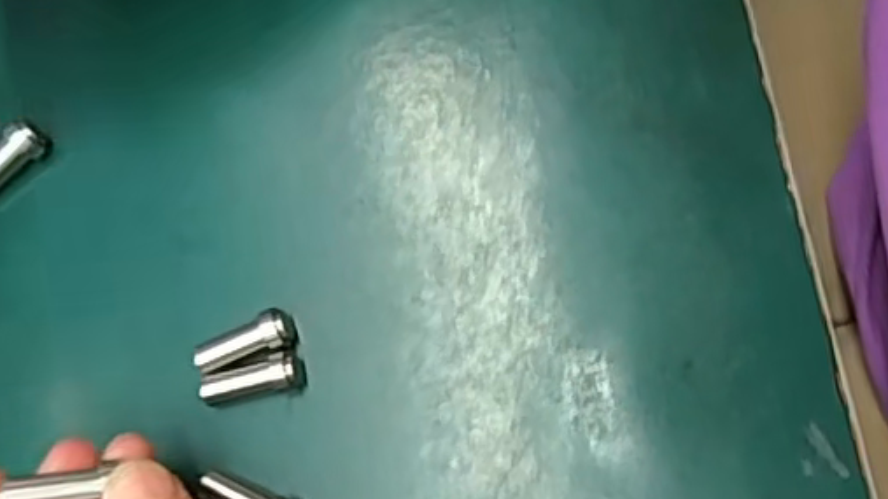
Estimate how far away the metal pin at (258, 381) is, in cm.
27.0
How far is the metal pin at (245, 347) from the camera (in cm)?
27.2
